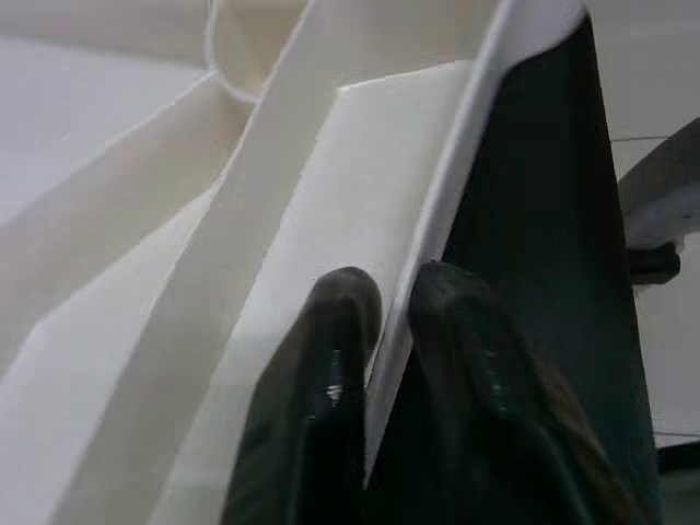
Query: Which is farther away in this picture, point (x=296, y=275) or point (x=623, y=365)?
Result: point (x=296, y=275)
Query: Which is farther away in this picture, point (x=211, y=401) or point (x=83, y=266)?
Result: point (x=83, y=266)
Query: Which is farther away in this picture, point (x=432, y=102) or point (x=523, y=269)?
Result: point (x=432, y=102)
Query: distance camera point (x=550, y=183)
I need it in inches.
Result: 5.3 inches
Query: How far apart are point (x=523, y=269) and point (x=623, y=365) in real space, point to point? I need it in inches.
Result: 1.4 inches
